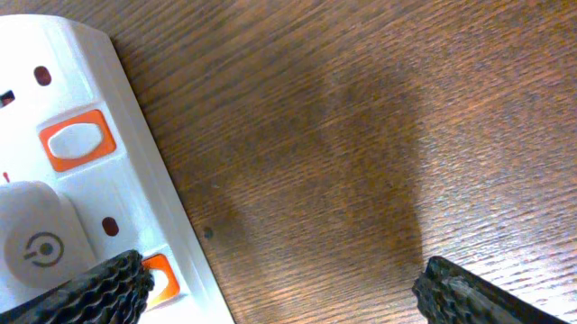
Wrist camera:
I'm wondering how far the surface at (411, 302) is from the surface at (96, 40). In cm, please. My estimate is 14.9 centimetres.
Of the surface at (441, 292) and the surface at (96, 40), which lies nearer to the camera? The surface at (441, 292) is in front.
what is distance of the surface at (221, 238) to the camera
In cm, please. Somewhere near 11.8 centimetres.
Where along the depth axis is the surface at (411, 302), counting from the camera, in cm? Approximately 10.5 centimetres.
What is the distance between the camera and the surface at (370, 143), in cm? Roughly 10.1 centimetres from the viewpoint.
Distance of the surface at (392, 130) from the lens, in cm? About 9.9 centimetres from the camera.
